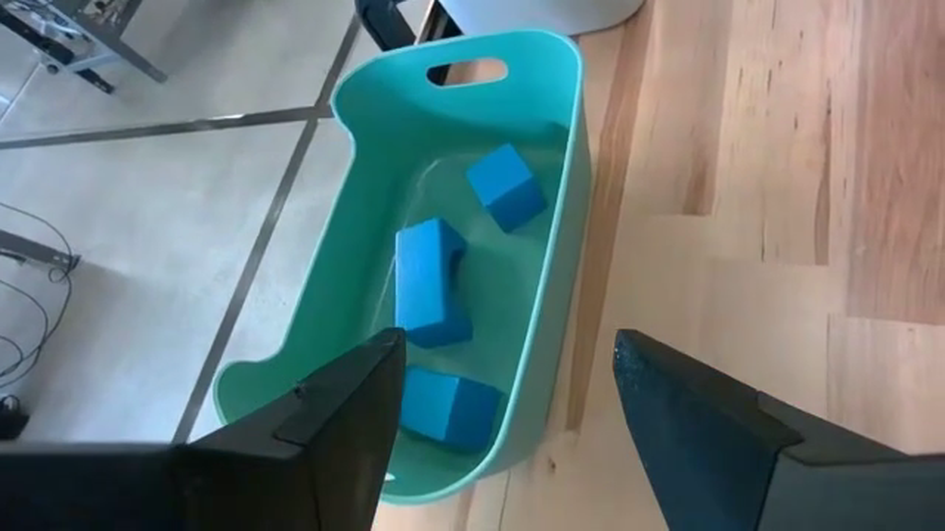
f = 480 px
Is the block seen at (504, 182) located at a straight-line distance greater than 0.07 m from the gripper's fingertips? yes
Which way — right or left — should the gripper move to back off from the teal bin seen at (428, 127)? right
